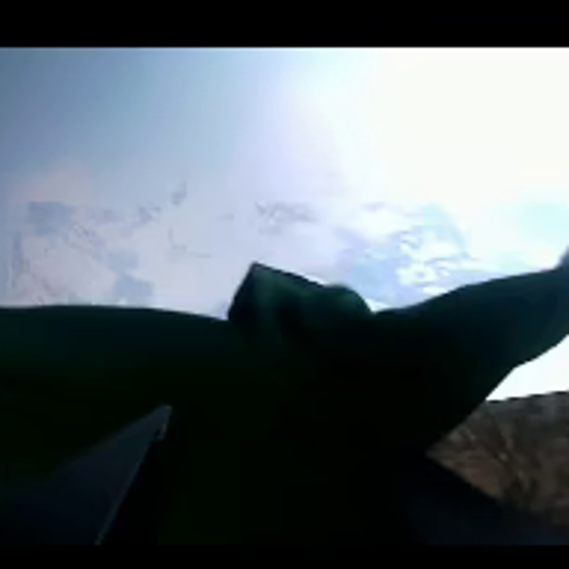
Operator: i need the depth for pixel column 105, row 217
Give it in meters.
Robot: Estimated at 0.362 m.
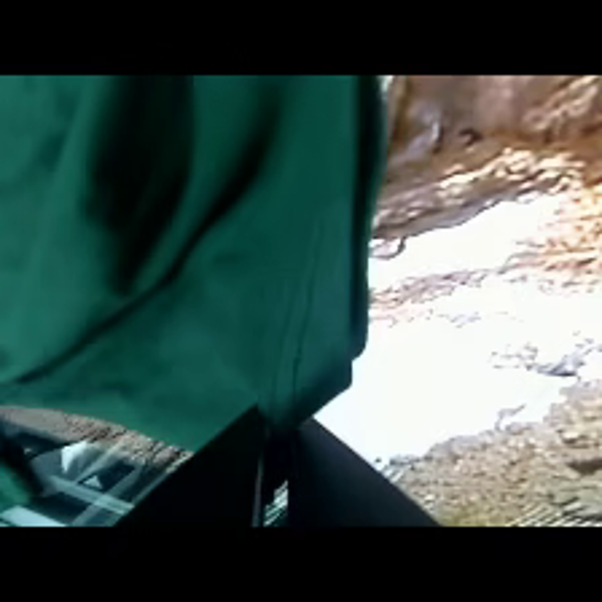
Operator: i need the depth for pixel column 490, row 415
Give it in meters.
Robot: Estimated at 0.263 m.
